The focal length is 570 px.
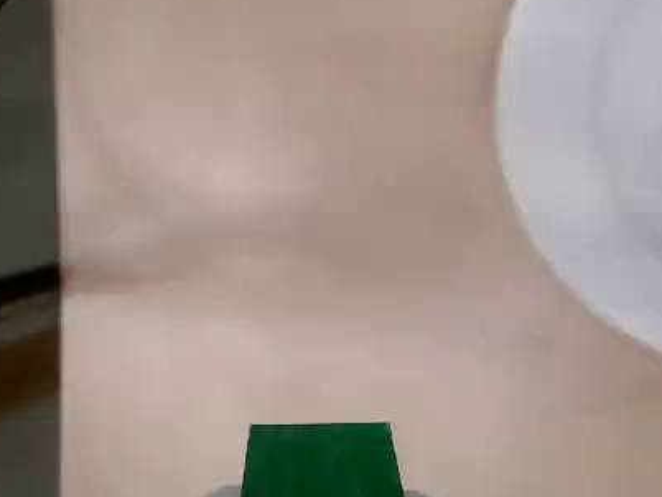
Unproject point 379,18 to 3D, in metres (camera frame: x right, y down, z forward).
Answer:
(0.016, -0.081, 0.217)

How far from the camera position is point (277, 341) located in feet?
0.832

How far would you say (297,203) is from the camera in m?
0.241

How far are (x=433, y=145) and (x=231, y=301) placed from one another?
0.365 ft

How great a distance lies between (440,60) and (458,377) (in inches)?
4.50

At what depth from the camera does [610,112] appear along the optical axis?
191mm

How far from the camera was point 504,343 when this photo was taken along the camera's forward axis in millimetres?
214

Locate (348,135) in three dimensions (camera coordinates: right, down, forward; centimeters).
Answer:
(0.6, -4.3, 22.7)

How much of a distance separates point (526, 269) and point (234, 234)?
12.0cm

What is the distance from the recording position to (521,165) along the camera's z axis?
200mm

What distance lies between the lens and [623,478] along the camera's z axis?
0.203m

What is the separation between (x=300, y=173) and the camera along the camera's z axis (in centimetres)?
23.8

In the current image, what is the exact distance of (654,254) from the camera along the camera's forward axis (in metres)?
0.189

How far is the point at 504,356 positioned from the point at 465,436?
0.037 meters

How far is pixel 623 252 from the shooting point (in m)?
0.193

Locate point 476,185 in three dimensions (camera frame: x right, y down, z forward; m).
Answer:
(0.049, -0.021, 0.210)

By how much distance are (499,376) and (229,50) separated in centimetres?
16.7

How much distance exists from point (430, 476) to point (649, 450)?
76mm
